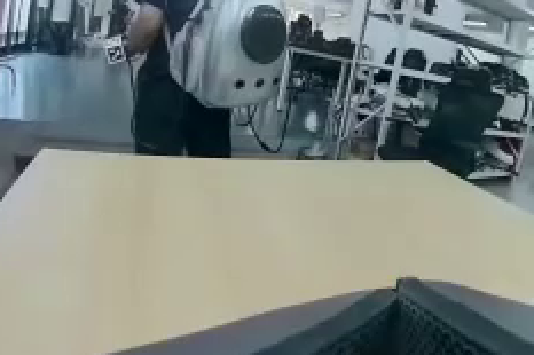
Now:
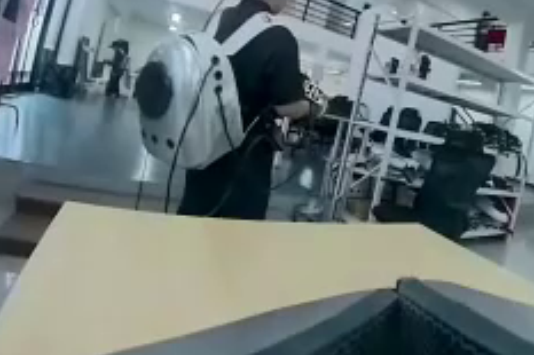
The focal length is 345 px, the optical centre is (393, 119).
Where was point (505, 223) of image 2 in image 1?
[511, 165]
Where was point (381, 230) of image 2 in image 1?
[386, 168]
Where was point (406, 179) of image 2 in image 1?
[412, 119]
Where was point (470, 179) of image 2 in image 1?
[478, 119]
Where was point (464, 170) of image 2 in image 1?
[471, 110]
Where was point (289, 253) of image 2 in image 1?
[291, 196]
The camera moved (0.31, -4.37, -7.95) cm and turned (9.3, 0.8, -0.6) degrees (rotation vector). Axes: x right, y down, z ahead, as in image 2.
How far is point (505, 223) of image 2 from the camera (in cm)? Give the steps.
Same point in image 1: (511, 165)
Lens distortion: too large to triangulate
Depth by eye ≈ 353.3 cm
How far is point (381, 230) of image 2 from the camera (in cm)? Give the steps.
Same point in image 1: (386, 168)
Lens distortion: small
Corrected for the turn = (386, 168) rotated by (-9.3, -0.8, 0.6) degrees = (380, 227)
Disparity in y = 227 - 230 = -3 px, too small to triangulate
Depth by eye ≈ 99.9 cm
